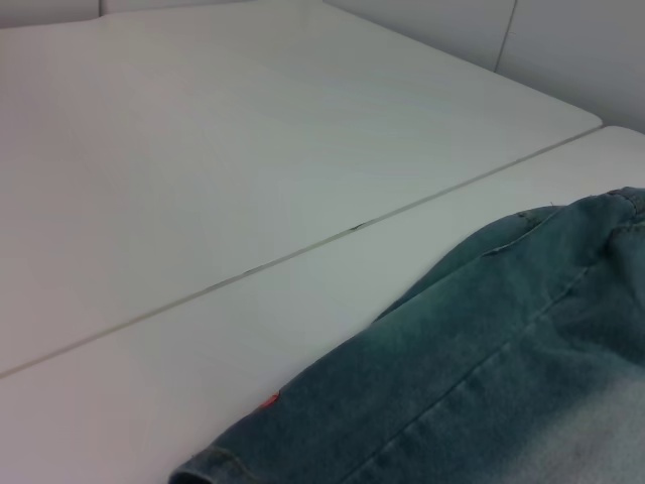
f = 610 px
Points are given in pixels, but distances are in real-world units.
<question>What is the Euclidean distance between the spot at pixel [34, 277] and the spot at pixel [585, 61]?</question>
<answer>0.727 m</answer>
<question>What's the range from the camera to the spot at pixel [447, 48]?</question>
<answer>0.961 m</answer>
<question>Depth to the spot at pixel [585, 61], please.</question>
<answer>0.817 m</answer>
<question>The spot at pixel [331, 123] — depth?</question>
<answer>0.683 m</answer>
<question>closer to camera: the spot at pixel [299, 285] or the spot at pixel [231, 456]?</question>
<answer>the spot at pixel [231, 456]</answer>
